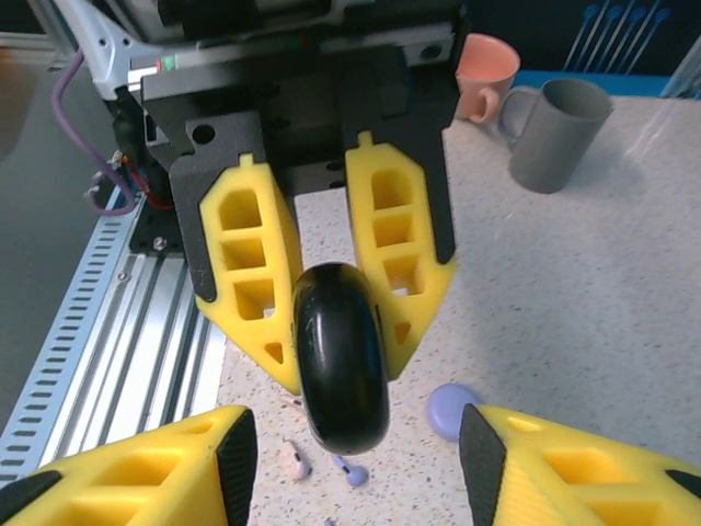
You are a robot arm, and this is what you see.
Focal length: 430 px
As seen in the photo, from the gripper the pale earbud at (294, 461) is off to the left.
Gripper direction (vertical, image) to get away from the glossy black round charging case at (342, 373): down.
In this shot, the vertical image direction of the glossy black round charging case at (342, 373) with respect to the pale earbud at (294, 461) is up.
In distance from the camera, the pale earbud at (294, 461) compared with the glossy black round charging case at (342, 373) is farther.
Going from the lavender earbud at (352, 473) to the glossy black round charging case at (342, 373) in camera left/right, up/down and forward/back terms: 2 mm left, 145 mm up and 255 mm back.
